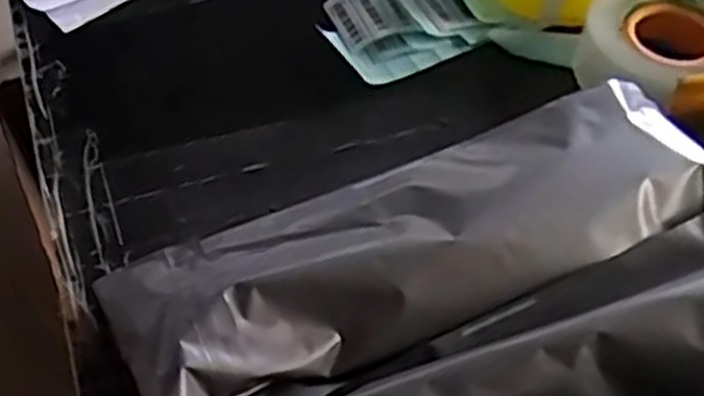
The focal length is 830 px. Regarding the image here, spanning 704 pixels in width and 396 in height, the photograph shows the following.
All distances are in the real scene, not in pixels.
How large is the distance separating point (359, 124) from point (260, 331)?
0.22m

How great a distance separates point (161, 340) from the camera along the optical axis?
0.48m

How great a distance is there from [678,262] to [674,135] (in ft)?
0.31

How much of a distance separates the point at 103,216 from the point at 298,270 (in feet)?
0.58

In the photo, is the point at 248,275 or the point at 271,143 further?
the point at 271,143

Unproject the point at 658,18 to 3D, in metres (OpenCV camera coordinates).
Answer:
(0.231, -0.139, 0.704)

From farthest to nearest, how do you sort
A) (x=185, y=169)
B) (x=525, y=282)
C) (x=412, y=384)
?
(x=185, y=169) → (x=525, y=282) → (x=412, y=384)

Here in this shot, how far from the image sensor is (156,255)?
0.56 m

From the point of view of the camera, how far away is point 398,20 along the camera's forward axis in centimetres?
72.1

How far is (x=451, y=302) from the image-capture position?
1.715 ft

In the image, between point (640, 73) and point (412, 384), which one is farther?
point (640, 73)

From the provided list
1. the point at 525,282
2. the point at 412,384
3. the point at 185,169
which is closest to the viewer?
the point at 412,384

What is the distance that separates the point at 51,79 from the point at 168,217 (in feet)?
0.58

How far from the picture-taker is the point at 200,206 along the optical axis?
24.03 inches

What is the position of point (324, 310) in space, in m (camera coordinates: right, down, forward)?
(-0.018, 0.068, 0.508)

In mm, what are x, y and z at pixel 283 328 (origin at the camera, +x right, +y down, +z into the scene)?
(-43, 79, 499)

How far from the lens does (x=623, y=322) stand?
0.49 meters

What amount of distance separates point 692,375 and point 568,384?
67mm

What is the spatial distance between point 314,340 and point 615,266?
0.634 ft

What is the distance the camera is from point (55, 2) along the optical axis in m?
0.72

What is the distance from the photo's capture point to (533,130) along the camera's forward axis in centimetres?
60.7

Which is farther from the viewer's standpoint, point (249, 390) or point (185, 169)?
point (185, 169)

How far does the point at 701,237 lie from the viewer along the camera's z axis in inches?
22.38
